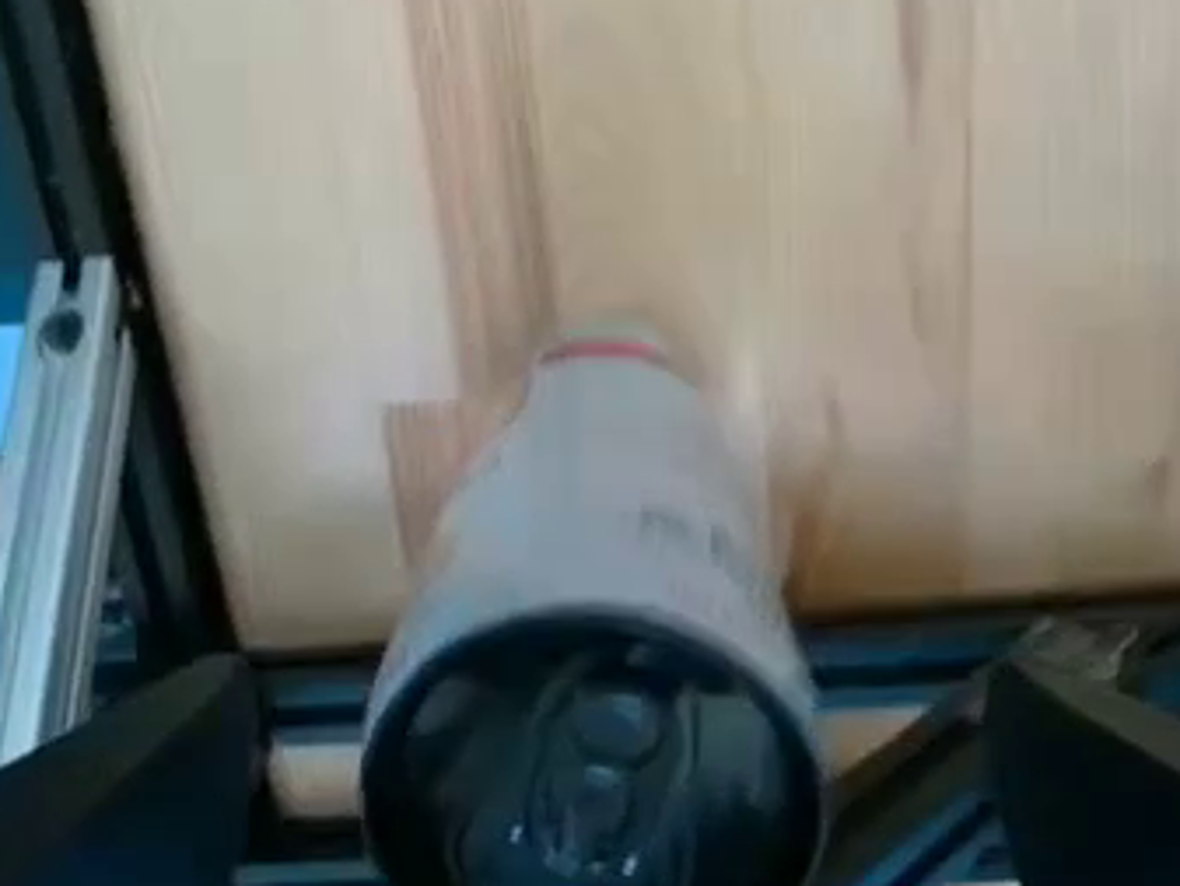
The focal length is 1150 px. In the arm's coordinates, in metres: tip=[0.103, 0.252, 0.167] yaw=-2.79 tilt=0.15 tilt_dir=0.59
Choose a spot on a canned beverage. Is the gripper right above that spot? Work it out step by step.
Canned beverage: pixel (593, 775)
Where the gripper would land: (647, 624)
Error right in the picture ≈ -0.005 m
Error up in the picture ≈ -0.019 m
Picture right, in the arm's axes = (cos(yaw), sin(yaw)) = (cos(-2.79), sin(-2.79)) = (-0.939, -0.344)
Picture up, in the arm's axes = (-sin(yaw), cos(yaw)) = (0.344, -0.939)
Move = error right × picture right + error up × picture up = -0.005 × (-0.939, -0.344) + (-0.019) × (0.344, -0.939) = (-0.002, 0.020) m
Target = tip + move = (0.103, 0.252) + (-0.002, 0.020) = (0.101, 0.272) m
Distance to move = √((-0.002)² + 0.020²) = 0.02010 m
Lined up (within 0.02 m)? 0.02010 ≥ 0.02, so no
